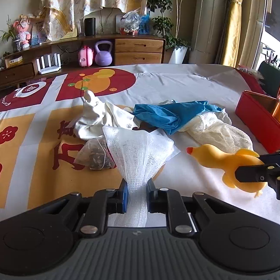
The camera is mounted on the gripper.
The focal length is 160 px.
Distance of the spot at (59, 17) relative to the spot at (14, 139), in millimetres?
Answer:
1691
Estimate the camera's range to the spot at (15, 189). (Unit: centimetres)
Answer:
16.8
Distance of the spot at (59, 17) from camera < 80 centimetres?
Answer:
No.
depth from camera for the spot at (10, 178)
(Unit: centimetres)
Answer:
17.8
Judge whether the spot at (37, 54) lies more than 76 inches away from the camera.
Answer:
No.
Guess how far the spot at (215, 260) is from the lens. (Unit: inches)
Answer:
1.6
